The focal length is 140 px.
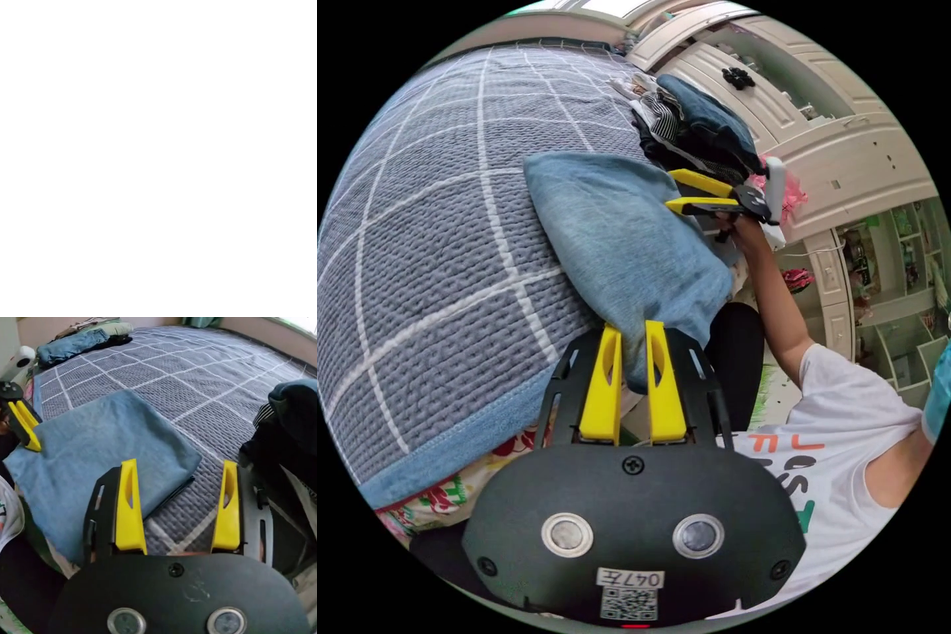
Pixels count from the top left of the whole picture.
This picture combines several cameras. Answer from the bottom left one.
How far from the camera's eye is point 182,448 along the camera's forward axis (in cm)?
22.4

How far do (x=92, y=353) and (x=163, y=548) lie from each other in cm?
93.8

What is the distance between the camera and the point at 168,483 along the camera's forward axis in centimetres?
20.1

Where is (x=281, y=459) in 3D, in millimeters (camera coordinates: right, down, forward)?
(173, -18, 148)

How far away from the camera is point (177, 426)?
0.29m

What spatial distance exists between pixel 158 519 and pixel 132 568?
0.525ft

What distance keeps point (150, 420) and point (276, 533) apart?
31.0cm

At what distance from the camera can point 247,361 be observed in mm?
529

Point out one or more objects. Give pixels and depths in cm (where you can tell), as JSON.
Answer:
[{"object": "bedspread", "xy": [195, 367], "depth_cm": 44.3}, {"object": "blue jeans", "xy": [93, 449]}]

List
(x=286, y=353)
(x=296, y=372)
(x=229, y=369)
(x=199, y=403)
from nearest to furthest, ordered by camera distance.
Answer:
(x=199, y=403)
(x=229, y=369)
(x=296, y=372)
(x=286, y=353)

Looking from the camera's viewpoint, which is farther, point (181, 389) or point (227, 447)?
point (181, 389)

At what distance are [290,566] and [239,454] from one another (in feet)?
0.78

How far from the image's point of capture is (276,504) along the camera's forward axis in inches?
7.58

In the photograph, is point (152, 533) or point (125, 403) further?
point (125, 403)

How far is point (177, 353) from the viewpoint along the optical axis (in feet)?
1.70

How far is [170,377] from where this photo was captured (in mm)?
399

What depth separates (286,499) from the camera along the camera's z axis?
189 millimetres

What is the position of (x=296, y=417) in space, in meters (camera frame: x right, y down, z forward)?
(0.138, -0.057, 0.088)
